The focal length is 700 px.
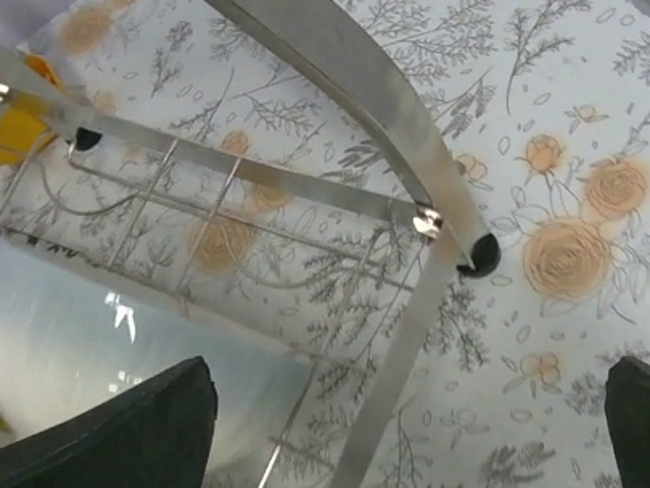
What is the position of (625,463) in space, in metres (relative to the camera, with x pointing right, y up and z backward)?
(0.059, -0.043, -0.129)

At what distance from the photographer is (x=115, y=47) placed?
47.4 centimetres

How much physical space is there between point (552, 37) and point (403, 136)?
0.587 feet

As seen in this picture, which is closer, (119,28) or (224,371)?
(224,371)

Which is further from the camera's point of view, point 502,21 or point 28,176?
point 28,176

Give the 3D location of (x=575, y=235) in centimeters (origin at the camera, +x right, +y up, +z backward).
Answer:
(11.5, 0.4, -30.9)

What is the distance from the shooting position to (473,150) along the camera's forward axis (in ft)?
1.134

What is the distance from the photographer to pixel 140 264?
39.8 cm

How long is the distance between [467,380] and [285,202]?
0.139 m

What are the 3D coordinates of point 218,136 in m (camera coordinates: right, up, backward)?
(-0.059, 0.061, -0.412)

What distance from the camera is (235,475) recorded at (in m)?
0.329

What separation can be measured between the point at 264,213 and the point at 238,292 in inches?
1.76

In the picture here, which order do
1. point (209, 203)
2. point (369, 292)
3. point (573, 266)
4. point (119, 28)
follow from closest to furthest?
point (573, 266)
point (369, 292)
point (209, 203)
point (119, 28)

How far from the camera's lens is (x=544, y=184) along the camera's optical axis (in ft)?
1.063

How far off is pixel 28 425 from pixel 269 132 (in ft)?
0.743

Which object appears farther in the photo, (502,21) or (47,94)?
(47,94)

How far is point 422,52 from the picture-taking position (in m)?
0.380

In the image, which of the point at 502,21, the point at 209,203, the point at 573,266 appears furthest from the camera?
the point at 209,203

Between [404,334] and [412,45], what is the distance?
164mm

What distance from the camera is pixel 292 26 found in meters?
0.185

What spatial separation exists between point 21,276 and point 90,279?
0.065 feet

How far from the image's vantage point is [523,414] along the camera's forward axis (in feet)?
0.945

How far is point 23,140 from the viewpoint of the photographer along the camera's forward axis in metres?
0.447
